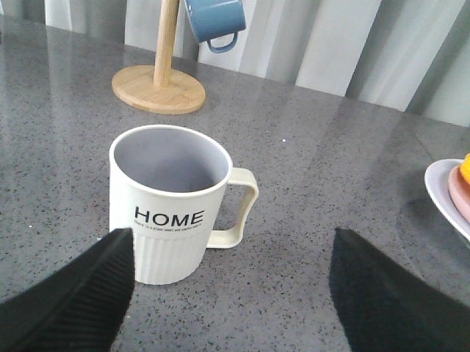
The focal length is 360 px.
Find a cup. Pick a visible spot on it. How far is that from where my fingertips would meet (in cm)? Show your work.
Where the fingertips would meet: pixel (239, 265), depth ≈ 11.7 cm
Cup: pixel (170, 213), depth ≈ 22.2 cm
Ahead = object depth - fingertip depth = 22.2 - 11.7 = 10.5 cm
Right of the fingertips ≈ -4.2 cm
Down from the fingertips ≈ -0.4 cm
Distance = √(ahead² + right² + down²) = √(10.5² + (-4.2)² + (-0.4)²) = 11.3 cm
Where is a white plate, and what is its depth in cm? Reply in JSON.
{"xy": [444, 191], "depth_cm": 41.6}
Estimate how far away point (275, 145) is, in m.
0.47
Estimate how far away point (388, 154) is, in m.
0.52
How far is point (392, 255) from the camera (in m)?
0.36
